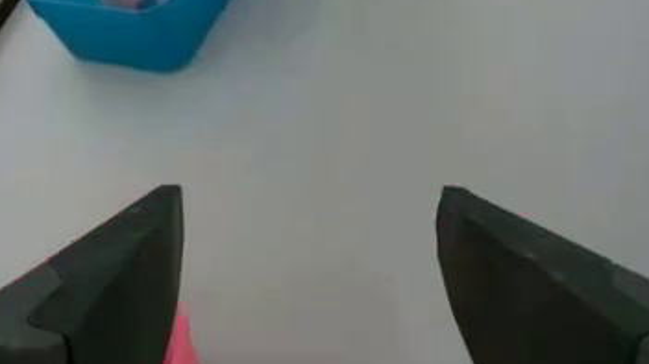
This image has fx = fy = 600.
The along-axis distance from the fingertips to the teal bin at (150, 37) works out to 332 mm.
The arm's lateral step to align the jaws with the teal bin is 89 mm left.
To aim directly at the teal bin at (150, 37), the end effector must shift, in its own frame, down.
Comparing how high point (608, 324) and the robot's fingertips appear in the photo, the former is lower.
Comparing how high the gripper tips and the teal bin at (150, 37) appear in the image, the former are lower.
